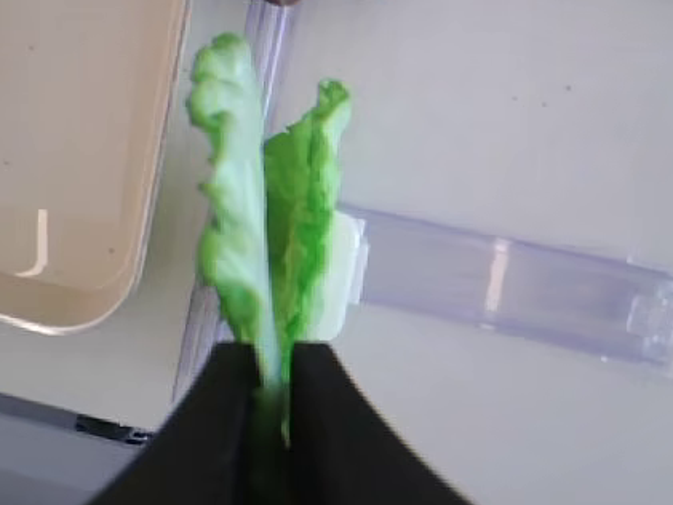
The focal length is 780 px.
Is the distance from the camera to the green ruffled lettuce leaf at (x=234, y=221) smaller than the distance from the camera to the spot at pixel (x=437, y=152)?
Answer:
yes
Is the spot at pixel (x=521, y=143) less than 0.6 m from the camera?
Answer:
yes
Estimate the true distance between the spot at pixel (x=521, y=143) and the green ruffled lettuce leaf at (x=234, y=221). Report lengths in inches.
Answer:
~7.3 in
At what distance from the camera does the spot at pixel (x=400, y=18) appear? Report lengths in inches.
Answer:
~10.7 in
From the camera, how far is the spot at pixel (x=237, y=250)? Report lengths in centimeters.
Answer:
~11.2 cm
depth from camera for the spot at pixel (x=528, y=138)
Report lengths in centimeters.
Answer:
~27.8 cm
